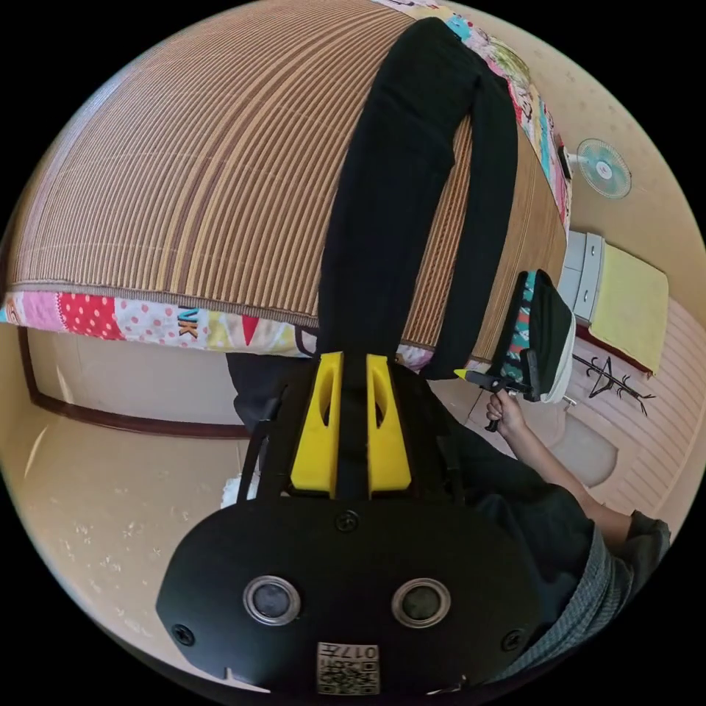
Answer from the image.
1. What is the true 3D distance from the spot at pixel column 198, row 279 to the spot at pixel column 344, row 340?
9.0 inches
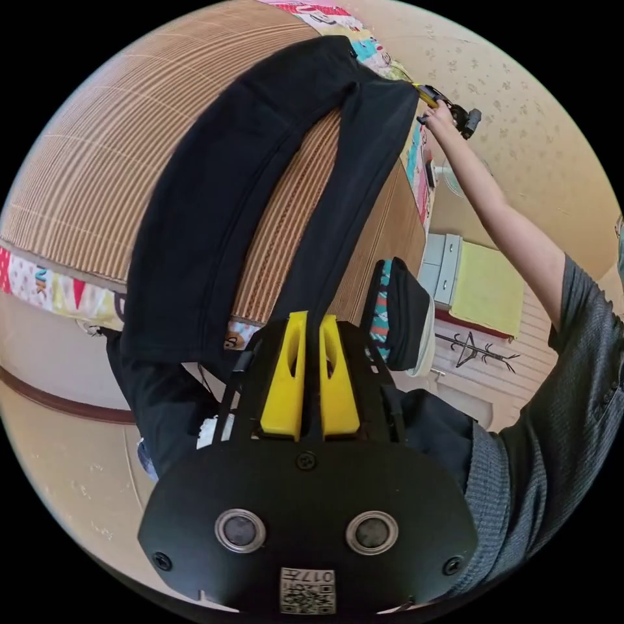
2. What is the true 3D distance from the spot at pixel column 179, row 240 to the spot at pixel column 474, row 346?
103.8 inches
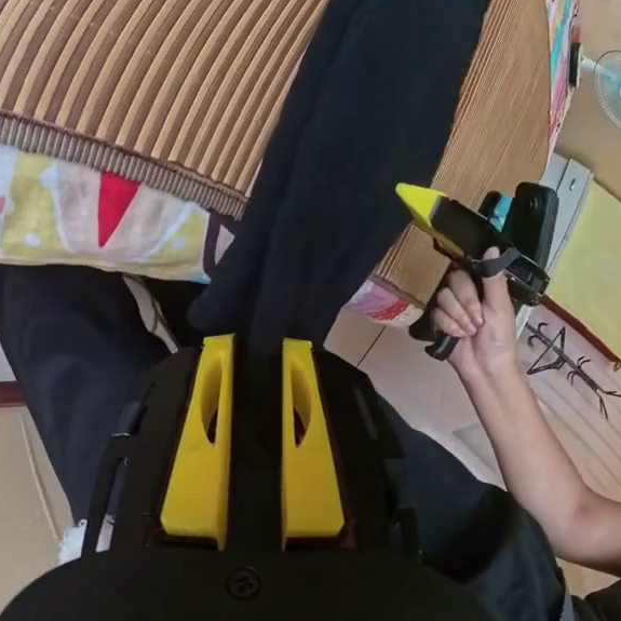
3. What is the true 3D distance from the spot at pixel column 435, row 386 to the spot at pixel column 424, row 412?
11.2 inches
